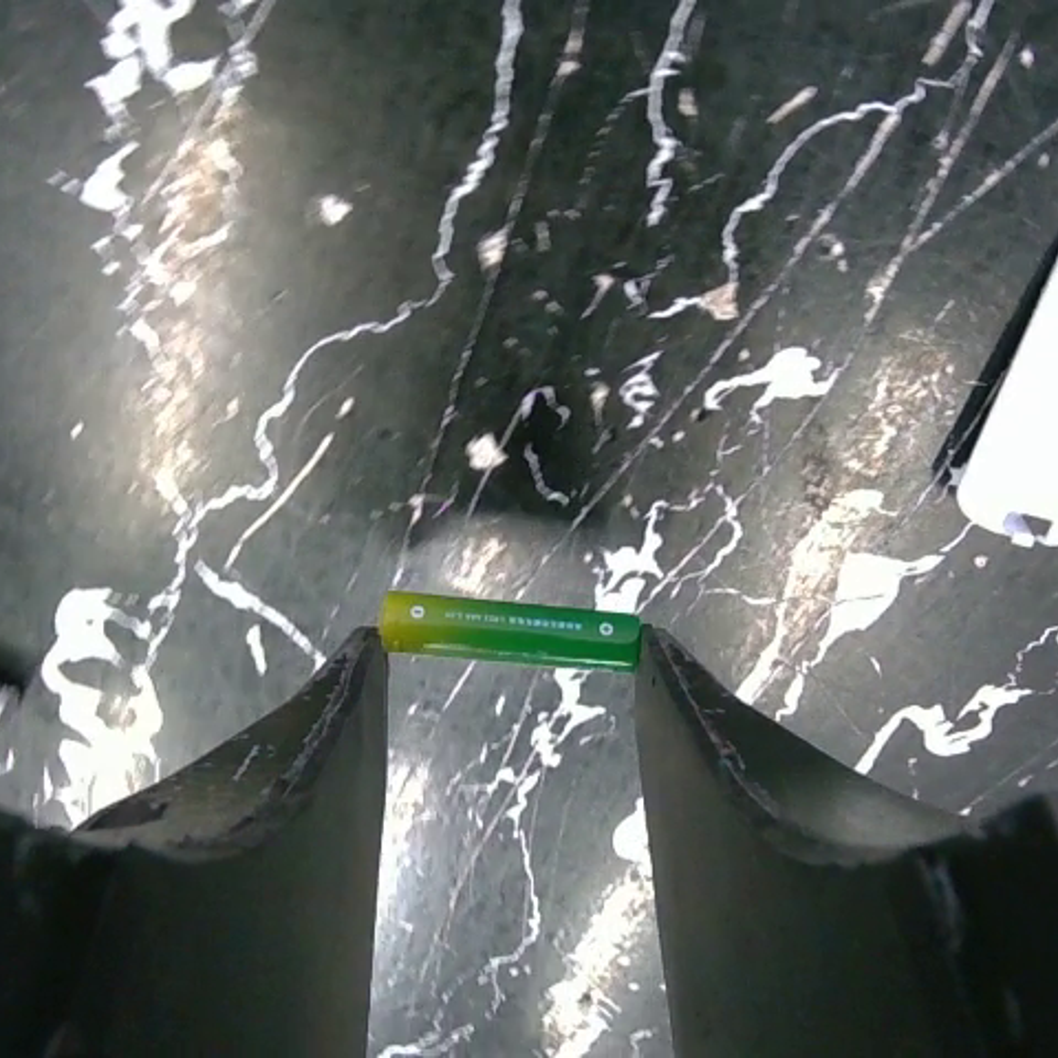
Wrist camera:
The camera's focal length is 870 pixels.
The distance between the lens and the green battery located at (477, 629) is 13.6 cm.
